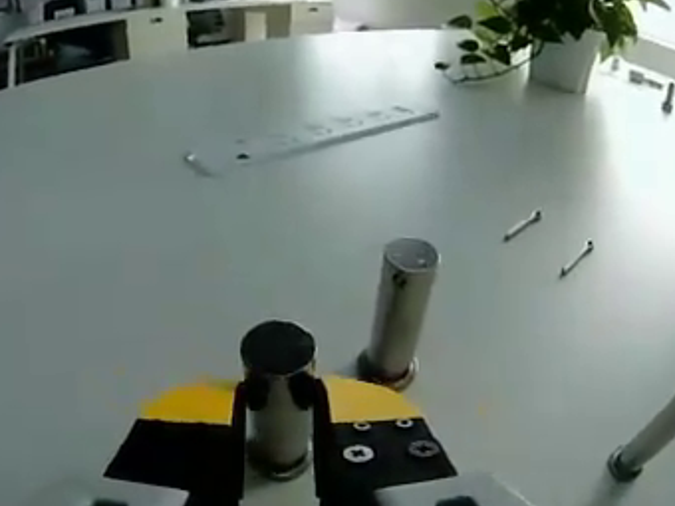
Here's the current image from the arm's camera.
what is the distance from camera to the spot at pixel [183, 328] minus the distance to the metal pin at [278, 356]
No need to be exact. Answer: By about 8 centimetres.
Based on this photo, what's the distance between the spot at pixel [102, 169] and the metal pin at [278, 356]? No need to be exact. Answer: My estimate is 30 centimetres.
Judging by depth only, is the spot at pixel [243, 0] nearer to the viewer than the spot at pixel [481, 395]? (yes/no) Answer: no
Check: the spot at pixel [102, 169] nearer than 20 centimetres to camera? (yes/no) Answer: no
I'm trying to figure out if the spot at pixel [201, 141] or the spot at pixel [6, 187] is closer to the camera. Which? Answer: the spot at pixel [6, 187]
